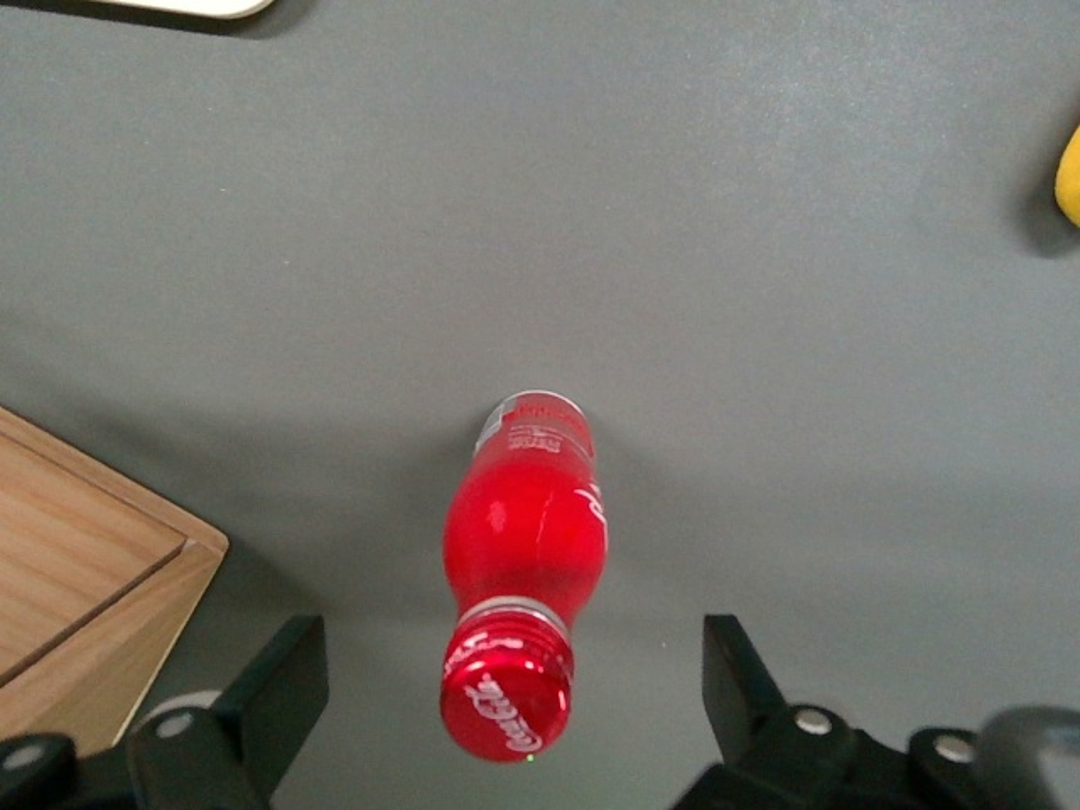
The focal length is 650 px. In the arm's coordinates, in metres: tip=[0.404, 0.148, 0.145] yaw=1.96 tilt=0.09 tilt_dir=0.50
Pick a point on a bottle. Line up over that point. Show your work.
Bottle: pixel (527, 527)
Going straight down, the gripper lands at: (507, 629)
Error right in the image ≈ 0.005 m
Error up in the image ≈ 0.015 m
Image right, in the arm's axes = (cos(yaw), sin(yaw)) = (cos(1.96), sin(1.96)) = (-0.379, 0.925)
Image up, in the arm's axes = (-sin(yaw), cos(yaw)) = (-0.925, -0.379)
Move = error right · image right + error up · image up = 0.005 · (-0.379, 0.925) + 0.015 · (-0.925, -0.379) = (-0.016, -0.001) m
New position = tip + move = (0.404, 0.148) + (-0.016, -0.001) = (0.388, 0.147) m
Length of the move = √((-0.016)² + (-0.001)²) = 0.016 m
Lined up before the move (within 0.02 m)? 0.016 < 0.02, so yes
